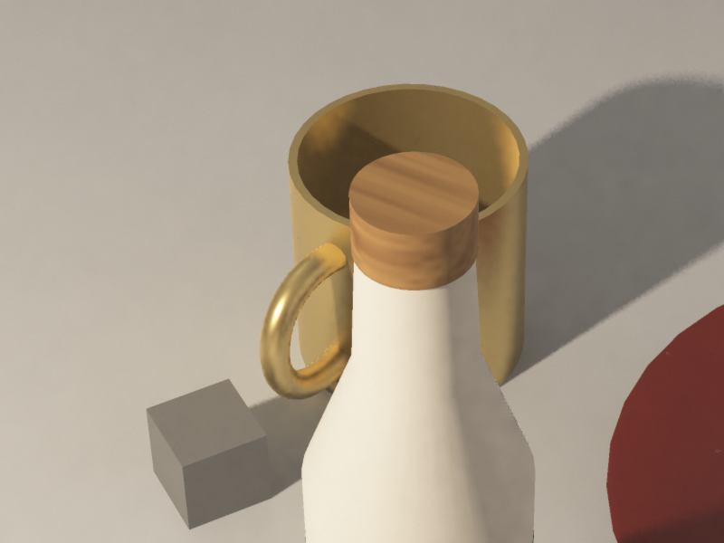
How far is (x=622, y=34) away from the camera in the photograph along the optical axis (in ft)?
3.246

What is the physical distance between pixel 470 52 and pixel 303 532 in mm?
267

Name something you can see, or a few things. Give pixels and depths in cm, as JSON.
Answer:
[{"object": "cube", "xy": [209, 453], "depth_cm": 77.7}]

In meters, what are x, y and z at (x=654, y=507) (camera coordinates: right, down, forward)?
(0.094, 0.075, 0.774)

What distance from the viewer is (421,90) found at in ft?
2.729

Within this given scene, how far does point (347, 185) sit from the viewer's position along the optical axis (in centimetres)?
85.2

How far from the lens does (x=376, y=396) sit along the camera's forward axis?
586mm

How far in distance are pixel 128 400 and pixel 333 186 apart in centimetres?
10.3

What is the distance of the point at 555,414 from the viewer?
82.8cm

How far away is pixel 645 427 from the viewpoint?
0.797m

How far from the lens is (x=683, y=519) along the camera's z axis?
77.4cm

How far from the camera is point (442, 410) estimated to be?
585 mm

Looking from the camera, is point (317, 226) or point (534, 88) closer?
point (317, 226)

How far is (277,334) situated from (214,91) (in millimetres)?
214

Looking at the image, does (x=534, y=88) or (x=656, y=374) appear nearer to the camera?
(x=656, y=374)

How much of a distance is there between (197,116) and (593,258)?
6.87 inches

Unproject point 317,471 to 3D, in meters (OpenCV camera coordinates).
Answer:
(-0.011, 0.050, 0.609)

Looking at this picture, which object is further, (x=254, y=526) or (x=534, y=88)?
(x=534, y=88)
